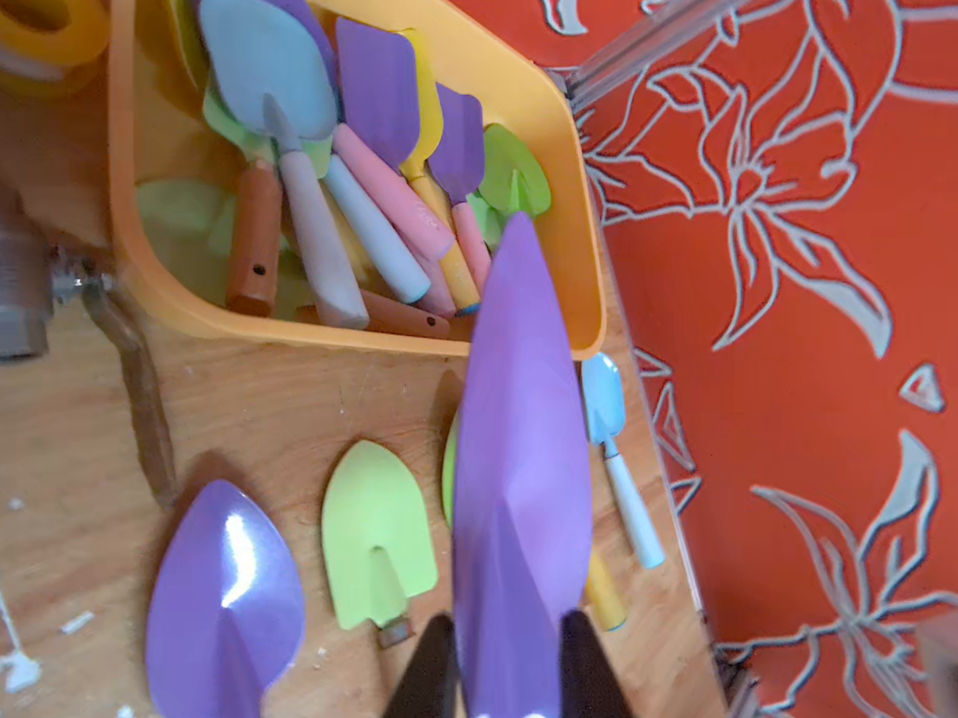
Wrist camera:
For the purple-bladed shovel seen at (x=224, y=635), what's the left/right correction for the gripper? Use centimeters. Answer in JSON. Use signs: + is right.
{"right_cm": -14}

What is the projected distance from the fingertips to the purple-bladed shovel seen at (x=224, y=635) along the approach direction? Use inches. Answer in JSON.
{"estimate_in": 4}

